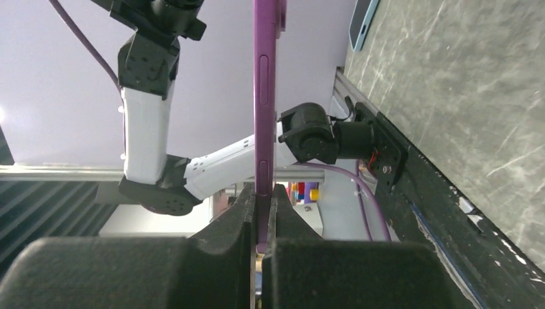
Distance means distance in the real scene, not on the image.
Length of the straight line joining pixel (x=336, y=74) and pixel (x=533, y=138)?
Close to 53.8 cm.

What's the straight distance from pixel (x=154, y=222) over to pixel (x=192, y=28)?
Somewhere around 353.5 cm.

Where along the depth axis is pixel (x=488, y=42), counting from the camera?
Around 23.7 cm.

